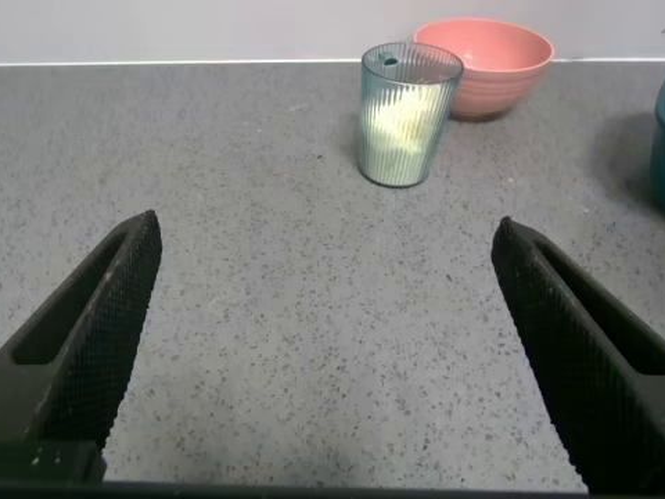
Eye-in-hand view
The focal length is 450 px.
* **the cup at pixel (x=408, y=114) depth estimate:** 37.5 centimeters
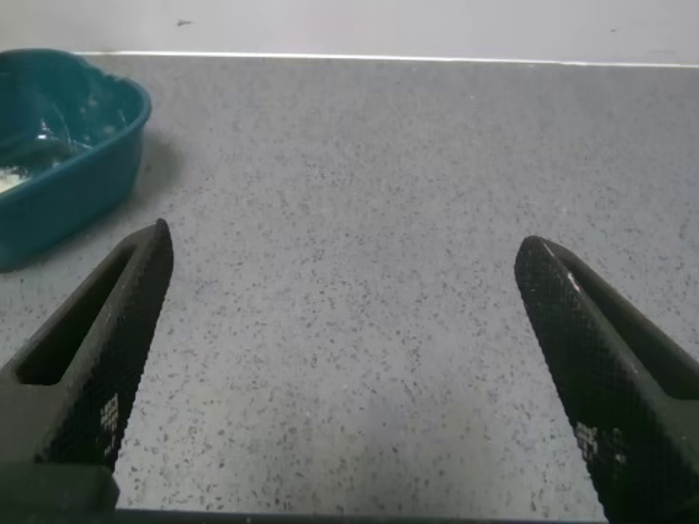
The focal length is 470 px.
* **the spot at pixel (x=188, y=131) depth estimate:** 47.5 centimeters
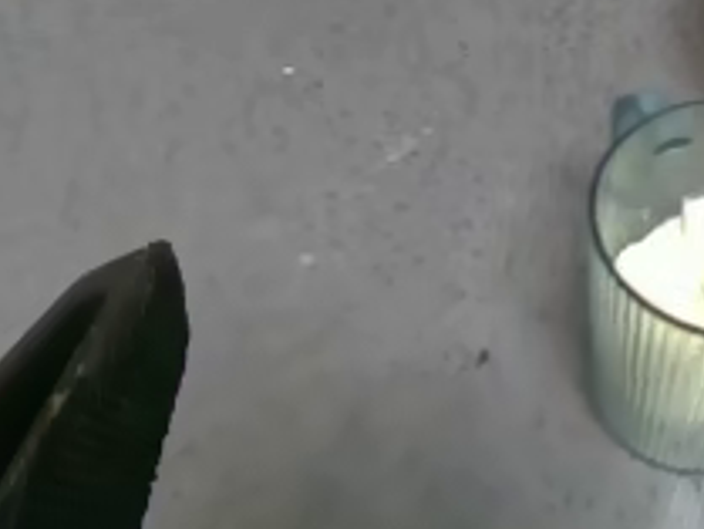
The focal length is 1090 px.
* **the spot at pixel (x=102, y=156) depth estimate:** 48.3 centimeters
